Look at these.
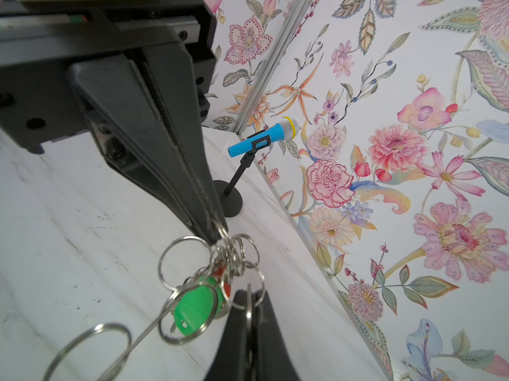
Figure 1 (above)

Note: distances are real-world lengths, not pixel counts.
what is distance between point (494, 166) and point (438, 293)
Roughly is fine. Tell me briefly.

approx 27 cm

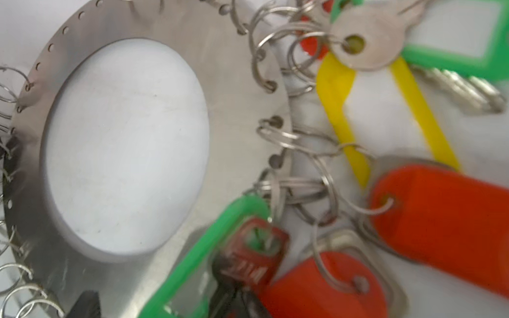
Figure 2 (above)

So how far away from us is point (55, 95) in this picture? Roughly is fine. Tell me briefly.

14 cm, roughly.

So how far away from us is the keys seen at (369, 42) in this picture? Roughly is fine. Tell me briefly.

Around 10 cm.

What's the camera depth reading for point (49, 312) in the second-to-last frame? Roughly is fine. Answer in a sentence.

That's 29 cm.

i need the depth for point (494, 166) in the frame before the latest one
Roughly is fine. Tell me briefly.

Around 41 cm.

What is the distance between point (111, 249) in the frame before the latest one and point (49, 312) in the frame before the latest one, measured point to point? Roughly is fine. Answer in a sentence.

I get 11 cm.

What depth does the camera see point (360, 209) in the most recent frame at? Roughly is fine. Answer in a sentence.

I'd estimate 10 cm.

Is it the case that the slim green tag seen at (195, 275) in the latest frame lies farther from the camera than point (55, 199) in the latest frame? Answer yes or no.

no

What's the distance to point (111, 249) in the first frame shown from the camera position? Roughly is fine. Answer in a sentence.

The camera is 37 cm from point (111, 249) in the first frame shown.

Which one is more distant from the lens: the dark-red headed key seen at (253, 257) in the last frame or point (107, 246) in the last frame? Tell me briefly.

Looks like point (107, 246) in the last frame.

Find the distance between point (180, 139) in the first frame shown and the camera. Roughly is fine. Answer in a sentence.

The camera is 9 cm from point (180, 139) in the first frame shown.

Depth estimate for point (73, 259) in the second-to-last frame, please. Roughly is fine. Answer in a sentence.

It's roughly 34 cm from the lens.

